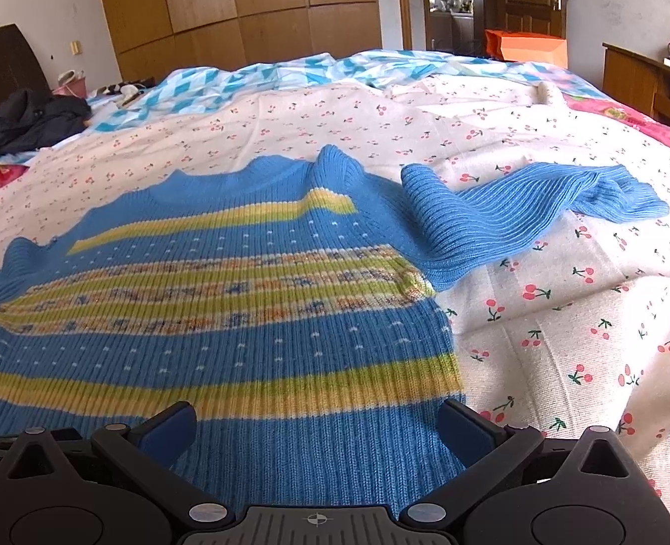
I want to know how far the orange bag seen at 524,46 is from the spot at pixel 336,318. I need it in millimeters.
~1245 mm
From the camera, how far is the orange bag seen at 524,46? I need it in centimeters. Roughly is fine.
~95 cm
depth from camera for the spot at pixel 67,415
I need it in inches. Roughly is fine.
~6 in
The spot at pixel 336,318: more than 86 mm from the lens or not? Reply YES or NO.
YES
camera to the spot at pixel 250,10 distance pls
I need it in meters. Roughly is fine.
~1.81 m
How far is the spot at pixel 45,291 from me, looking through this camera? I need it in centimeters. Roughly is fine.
~24 cm
